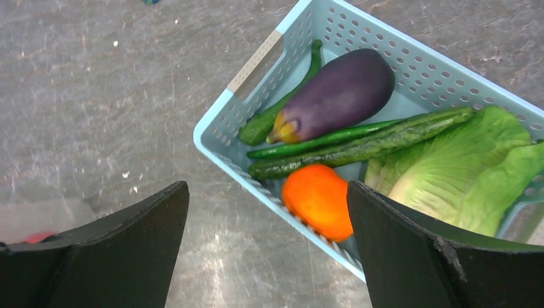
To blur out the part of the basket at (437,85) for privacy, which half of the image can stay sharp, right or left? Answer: Left
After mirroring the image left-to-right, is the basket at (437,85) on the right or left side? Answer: Left
